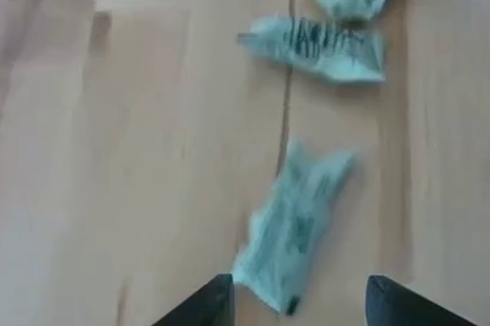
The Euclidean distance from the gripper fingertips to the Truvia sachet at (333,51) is 9.1 cm.
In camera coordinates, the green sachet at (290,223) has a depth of 13.7 cm.
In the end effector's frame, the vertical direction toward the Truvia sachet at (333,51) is up.
